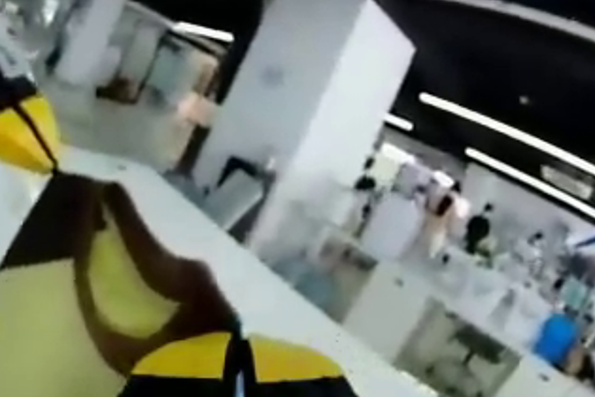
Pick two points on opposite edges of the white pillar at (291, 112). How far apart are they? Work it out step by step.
True size ~ 145.2 cm
Opposite edges: (231, 85), (370, 149)
Apparent size = sqrt((370 - 231)**2 + (149 - 85)**2) = 153 px
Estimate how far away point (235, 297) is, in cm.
115.1
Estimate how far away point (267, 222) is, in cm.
323.4
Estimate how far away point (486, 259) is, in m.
4.611
